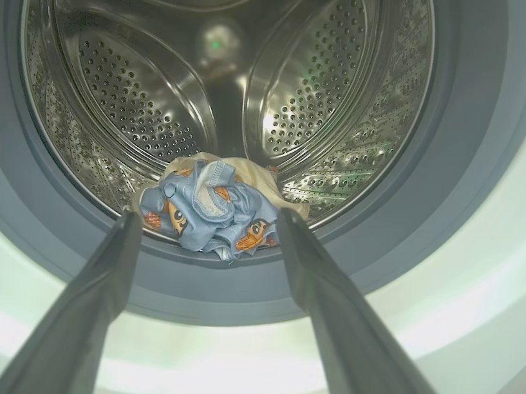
- Can I get the width of the light blue printed garment at 202,206? In centimetres, please.
- Around 11.0 cm
